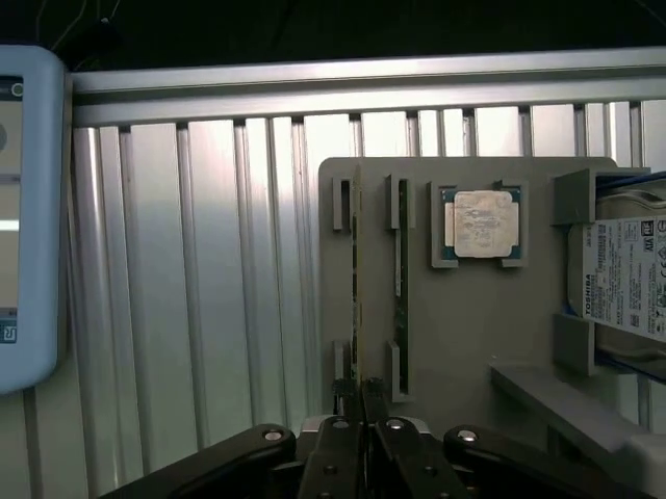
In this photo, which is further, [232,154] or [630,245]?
[232,154]

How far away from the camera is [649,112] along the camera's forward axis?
0.286m

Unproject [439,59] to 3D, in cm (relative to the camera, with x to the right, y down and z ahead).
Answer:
(7.5, -13.5, 28.2)

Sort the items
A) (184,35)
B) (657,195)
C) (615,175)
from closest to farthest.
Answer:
(657,195)
(615,175)
(184,35)

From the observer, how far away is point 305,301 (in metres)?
0.283

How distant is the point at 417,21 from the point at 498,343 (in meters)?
1.039

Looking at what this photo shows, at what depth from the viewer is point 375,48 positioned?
1060mm

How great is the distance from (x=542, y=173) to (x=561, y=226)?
0.126 ft

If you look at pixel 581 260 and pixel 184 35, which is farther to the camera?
pixel 184 35

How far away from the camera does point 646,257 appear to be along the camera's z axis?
0.672 ft

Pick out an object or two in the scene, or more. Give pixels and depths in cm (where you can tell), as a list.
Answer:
- hard drive (630, 281): 21.6 cm
- silver processor chip (481, 221): 26.3 cm
- pale blue-edged panel (27, 209): 24.5 cm
- ram (358, 270)
- grey holder (467, 342): 27.8 cm

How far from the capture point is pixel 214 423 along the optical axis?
0.928 ft

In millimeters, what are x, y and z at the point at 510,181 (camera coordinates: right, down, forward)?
(116, -48, 266)

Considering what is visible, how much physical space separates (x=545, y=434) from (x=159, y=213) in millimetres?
307

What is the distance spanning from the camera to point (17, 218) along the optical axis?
0.807 feet

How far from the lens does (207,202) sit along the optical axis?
0.920 ft

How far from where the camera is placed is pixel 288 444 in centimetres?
9.7

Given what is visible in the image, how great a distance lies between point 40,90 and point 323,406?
0.270 metres
